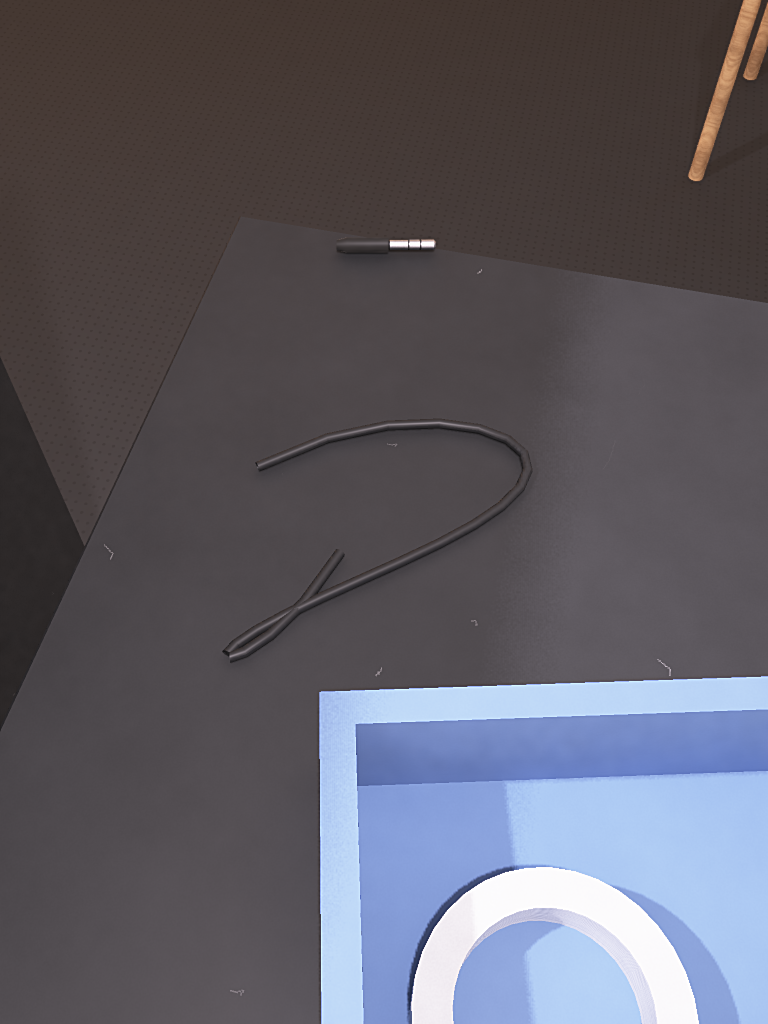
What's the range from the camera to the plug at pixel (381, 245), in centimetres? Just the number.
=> 63.3
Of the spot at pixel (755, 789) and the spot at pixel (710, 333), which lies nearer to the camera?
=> spot at pixel (755, 789)
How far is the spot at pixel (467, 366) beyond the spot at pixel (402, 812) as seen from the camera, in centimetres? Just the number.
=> 15.1
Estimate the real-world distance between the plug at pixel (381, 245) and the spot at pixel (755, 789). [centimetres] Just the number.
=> 38.6
